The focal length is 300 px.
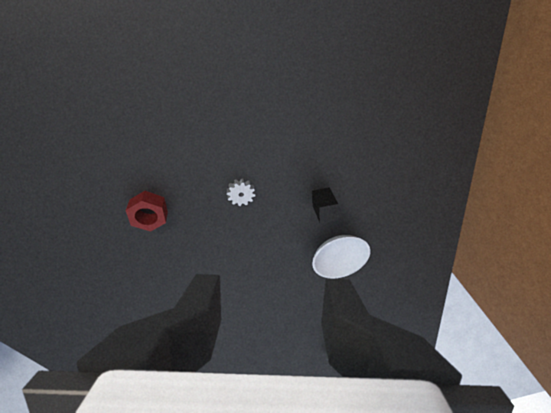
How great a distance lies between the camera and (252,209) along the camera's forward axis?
0.39m

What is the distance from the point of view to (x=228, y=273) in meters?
0.45

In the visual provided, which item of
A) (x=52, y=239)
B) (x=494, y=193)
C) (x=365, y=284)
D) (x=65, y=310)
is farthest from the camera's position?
(x=494, y=193)

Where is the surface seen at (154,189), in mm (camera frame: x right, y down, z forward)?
(-138, -20, 347)

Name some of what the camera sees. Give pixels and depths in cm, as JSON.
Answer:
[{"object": "block", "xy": [325, 205], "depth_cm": 35.8}, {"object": "bowl", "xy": [340, 256], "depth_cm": 46.4}, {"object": "gear", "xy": [240, 192], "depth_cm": 35.7}, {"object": "nut", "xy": [144, 217], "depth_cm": 35.8}]

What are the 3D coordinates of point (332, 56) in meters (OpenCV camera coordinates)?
(0.054, -0.143, 0.290)

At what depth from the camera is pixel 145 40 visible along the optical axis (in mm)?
259

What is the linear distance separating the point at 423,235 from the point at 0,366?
89.15 inches

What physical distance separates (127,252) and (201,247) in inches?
3.71

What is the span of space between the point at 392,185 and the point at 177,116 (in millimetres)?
275

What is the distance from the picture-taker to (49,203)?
0.34m

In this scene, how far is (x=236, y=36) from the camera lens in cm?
26.7

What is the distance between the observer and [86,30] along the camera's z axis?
0.25 meters

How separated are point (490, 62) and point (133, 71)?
35.5 cm

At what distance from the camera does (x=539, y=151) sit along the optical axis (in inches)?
21.38

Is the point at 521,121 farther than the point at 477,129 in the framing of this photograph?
Yes

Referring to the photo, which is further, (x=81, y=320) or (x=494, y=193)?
(x=494, y=193)

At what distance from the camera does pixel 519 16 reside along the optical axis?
0.51 m
